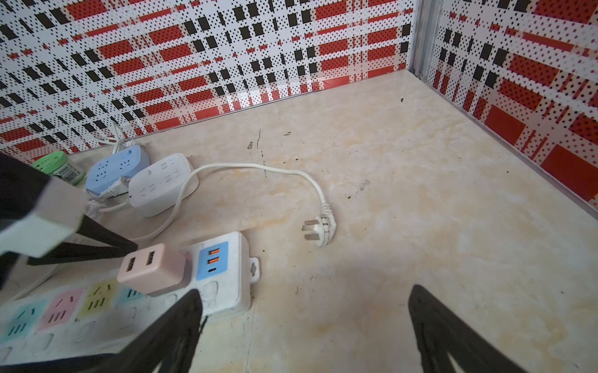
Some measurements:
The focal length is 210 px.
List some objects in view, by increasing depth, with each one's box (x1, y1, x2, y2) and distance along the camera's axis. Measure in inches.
- pink cube charger: [117, 243, 186, 294]; 7.1 in
- long white power strip: [0, 232, 260, 365]; 8.3 in
- white power strip: [182, 232, 260, 317]; 8.4 in
- blue power strip: [196, 241, 229, 281]; 8.9 in
- white power plug: [129, 153, 199, 217]; 12.9 in
- white power plug: [100, 176, 129, 199]; 14.5 in
- blue power strip: [86, 145, 150, 196]; 15.6 in

